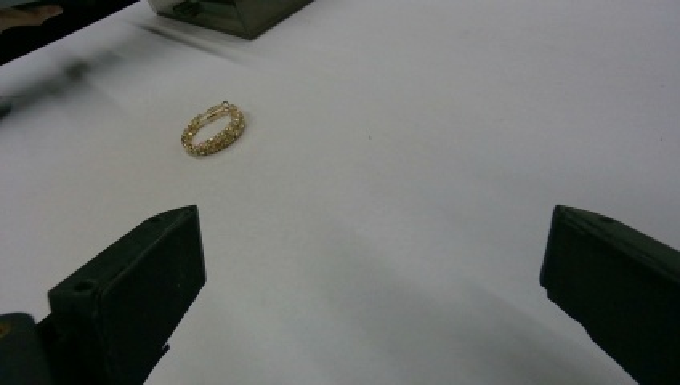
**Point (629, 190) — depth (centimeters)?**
Roughly 13.9 centimeters

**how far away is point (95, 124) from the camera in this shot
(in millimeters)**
Roughly 293 millimeters

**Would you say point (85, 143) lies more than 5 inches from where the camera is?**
Yes

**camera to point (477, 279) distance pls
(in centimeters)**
Roughly 13.0 centimeters

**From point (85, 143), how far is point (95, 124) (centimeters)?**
Roughly 2.6 centimeters

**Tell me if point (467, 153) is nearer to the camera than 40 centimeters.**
Yes

